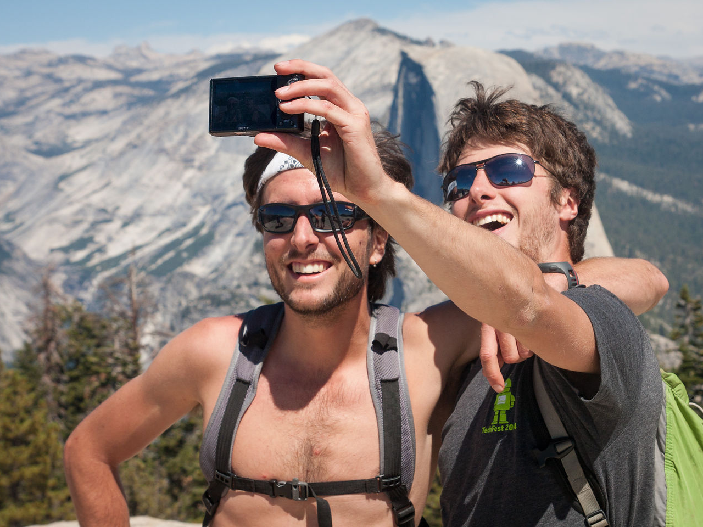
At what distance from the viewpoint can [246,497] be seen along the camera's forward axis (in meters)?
3.54

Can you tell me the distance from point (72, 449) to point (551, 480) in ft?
10.2

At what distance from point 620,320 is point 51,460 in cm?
2578

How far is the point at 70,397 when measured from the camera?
118ft

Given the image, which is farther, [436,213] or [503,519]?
[503,519]

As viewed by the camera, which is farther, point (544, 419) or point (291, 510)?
point (291, 510)

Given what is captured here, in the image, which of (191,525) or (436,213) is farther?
(191,525)

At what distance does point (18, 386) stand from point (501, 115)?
1064 inches

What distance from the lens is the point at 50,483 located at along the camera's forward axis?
22.7m

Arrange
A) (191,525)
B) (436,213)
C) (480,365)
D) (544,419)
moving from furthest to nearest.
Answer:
1. (191,525)
2. (480,365)
3. (544,419)
4. (436,213)

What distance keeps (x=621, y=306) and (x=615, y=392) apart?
33 cm

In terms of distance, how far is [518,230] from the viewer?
301 cm

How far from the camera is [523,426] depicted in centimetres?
263

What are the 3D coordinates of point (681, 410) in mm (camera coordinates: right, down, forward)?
(1460, 649, 2628)

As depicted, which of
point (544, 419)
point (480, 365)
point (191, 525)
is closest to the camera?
point (544, 419)

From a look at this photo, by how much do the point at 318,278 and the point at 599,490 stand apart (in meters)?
1.79

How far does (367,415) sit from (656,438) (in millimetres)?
1629

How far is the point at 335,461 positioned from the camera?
3488 mm

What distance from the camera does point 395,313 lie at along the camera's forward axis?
386 cm

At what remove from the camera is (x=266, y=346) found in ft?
12.5

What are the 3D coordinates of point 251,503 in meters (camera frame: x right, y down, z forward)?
(-0.58, 1.40, 3.53)

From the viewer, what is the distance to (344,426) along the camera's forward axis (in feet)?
11.7

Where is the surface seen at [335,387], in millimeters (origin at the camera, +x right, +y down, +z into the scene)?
(-96, 771, 3740)
